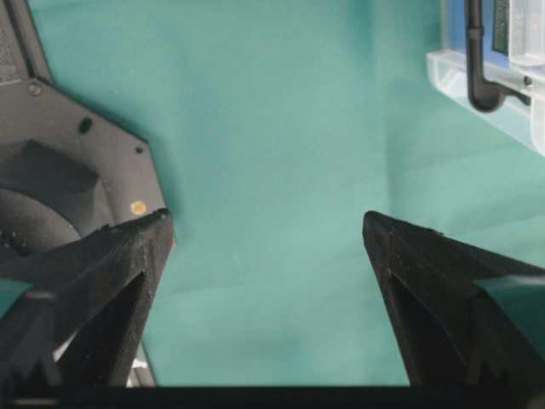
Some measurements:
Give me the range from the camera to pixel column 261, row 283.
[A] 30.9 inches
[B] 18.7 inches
B
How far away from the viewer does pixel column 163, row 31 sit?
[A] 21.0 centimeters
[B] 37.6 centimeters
B
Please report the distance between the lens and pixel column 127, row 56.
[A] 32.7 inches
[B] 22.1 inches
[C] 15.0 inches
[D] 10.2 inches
C
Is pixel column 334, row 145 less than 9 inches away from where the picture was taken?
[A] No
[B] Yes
A
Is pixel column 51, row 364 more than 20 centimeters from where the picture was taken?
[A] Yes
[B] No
B
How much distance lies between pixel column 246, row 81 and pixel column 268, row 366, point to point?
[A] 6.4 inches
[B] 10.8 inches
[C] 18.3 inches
B
